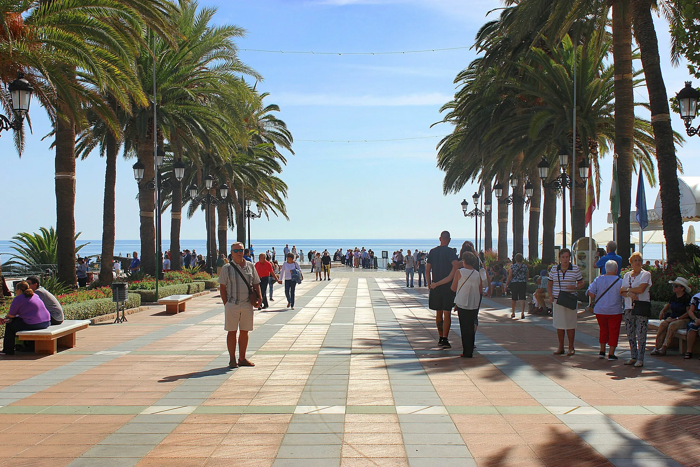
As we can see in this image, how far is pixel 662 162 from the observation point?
50.3ft

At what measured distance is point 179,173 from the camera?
24.1 meters

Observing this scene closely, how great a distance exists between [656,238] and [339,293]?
22.8 meters

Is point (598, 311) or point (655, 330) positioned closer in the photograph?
point (598, 311)

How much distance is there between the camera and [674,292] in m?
9.84

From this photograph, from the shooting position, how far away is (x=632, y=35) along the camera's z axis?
21953 mm

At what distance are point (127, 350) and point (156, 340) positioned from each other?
128 cm

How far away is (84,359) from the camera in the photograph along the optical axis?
948cm

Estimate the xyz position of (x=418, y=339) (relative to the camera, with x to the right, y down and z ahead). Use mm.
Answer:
(1292, 1981, 11672)

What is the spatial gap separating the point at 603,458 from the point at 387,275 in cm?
4068

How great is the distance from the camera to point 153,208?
24781mm

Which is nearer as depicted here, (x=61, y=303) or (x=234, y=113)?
(x=61, y=303)

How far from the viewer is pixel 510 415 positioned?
6.17m

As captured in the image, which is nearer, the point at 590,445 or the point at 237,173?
the point at 590,445

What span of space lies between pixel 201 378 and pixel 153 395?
3.20ft

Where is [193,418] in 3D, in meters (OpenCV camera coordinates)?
(-1.52, 1.81, 6.06)

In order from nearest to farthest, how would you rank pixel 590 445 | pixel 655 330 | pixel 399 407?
pixel 590 445 → pixel 399 407 → pixel 655 330

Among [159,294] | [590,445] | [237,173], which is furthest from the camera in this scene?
[237,173]

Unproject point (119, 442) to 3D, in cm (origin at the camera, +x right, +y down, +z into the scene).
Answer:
(-199, 179, 536)

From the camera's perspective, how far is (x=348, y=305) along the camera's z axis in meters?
19.8

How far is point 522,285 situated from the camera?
15.8 metres

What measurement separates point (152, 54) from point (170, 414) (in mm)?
13567

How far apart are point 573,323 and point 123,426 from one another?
6786 mm
